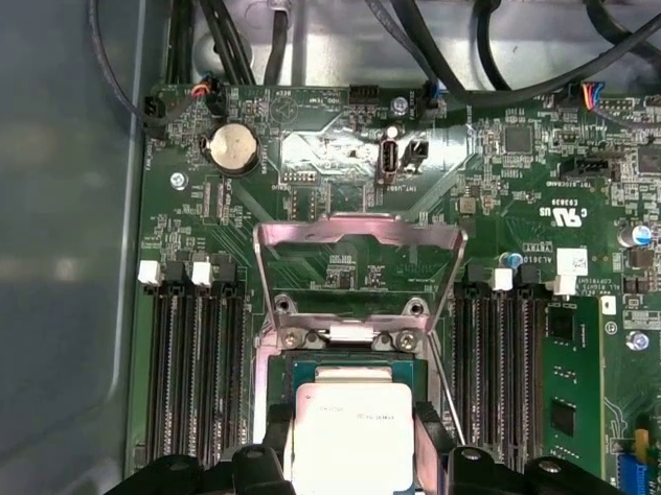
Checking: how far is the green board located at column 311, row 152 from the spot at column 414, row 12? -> The Euclidean distance from the green board located at column 311, row 152 to the spot at column 414, row 12 measures 69 mm.
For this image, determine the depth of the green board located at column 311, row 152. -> The green board located at column 311, row 152 has a depth from the camera of 180 mm.
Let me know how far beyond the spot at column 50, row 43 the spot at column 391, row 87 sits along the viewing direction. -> The distance from the camera to the spot at column 391, row 87 exceeds that to the spot at column 50, row 43 by 73 mm.
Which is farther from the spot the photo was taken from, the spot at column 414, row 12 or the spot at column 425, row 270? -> Checking the spot at column 414, row 12 against the spot at column 425, row 270, the farther from the camera turns out to be the spot at column 425, row 270.
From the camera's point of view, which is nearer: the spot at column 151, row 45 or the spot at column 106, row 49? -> Looking at the spot at column 151, row 45 and the spot at column 106, row 49, what sits nearer the lens is the spot at column 106, row 49.
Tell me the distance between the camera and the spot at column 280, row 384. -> The camera's distance to the spot at column 280, row 384 comes out to 168 mm.
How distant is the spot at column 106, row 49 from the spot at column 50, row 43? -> The real-world distance between the spot at column 50, row 43 and the spot at column 106, row 49 is approximately 32 mm.
